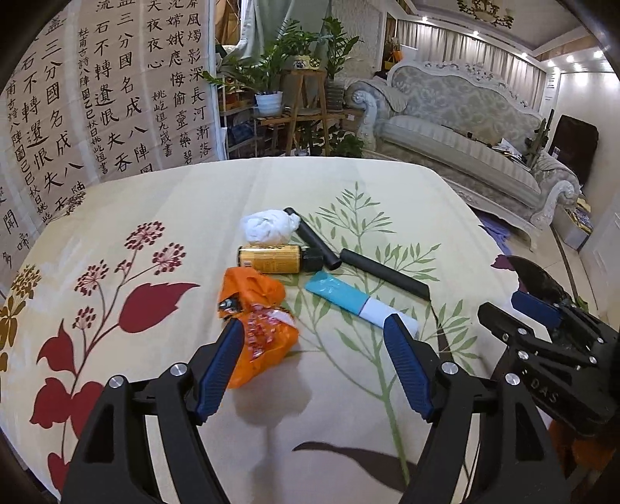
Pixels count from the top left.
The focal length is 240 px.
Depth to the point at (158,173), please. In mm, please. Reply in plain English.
Approximately 349mm.
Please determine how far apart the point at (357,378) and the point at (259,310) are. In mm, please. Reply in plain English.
The distance is about 79mm.
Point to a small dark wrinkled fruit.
There isn't a small dark wrinkled fruit in this view.
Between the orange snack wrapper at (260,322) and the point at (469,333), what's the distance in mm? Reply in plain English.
170mm
